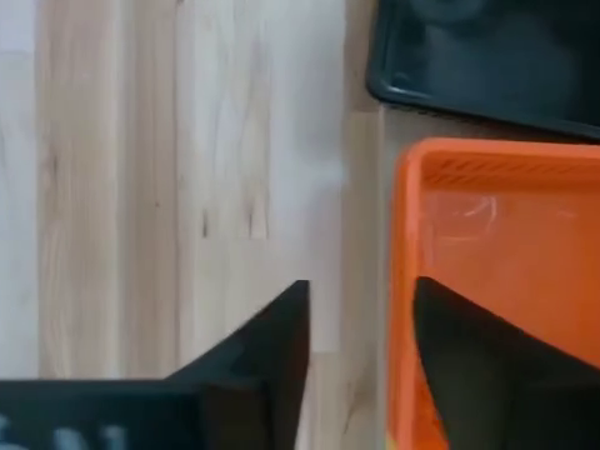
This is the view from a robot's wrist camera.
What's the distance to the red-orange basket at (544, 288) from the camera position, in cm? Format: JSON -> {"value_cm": 20.4}
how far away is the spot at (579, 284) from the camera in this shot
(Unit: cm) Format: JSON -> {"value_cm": 20.6}
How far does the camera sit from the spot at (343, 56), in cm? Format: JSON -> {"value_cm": 24.5}
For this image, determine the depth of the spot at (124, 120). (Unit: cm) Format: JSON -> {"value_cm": 24.1}
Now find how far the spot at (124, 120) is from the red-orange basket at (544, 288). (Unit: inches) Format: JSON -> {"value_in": 10.0}
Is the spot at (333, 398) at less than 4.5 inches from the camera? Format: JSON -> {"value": false}
